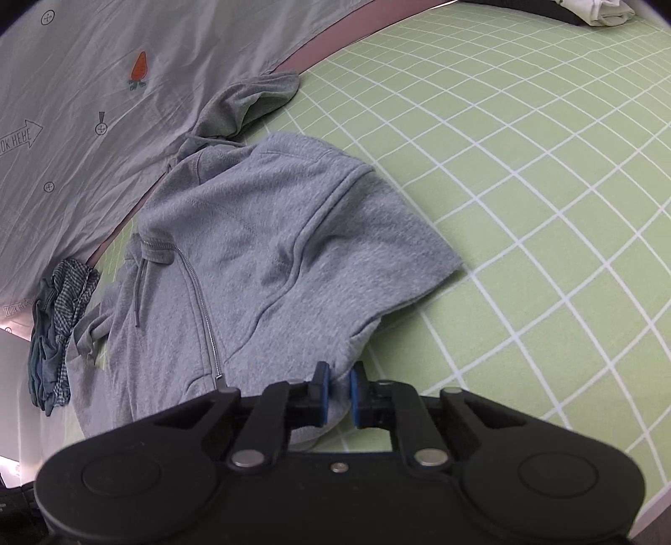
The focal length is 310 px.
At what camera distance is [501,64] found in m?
0.247

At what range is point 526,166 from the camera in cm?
18.8

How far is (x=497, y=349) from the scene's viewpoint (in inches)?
5.99

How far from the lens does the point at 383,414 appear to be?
91mm

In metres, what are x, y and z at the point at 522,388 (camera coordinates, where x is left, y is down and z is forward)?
(-0.093, 0.050, 0.138)

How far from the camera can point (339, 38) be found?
1.416 feet

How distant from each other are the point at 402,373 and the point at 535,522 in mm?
139

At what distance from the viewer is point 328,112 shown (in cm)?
33.8

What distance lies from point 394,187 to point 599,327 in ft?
0.582

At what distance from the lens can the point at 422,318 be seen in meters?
0.181

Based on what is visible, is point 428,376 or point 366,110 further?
point 366,110

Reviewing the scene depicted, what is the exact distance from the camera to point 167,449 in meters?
0.053

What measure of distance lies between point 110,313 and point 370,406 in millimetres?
463

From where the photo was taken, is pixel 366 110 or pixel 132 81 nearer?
pixel 366 110

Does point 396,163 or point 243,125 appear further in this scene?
point 243,125

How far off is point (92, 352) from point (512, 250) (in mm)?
549

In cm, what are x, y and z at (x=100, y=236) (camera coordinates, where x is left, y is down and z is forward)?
(55.0, -12.7, 55.0)

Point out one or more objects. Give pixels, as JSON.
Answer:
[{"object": "hoodie", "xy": [260, 260]}, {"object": "grey printed sheet", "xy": [105, 84]}]
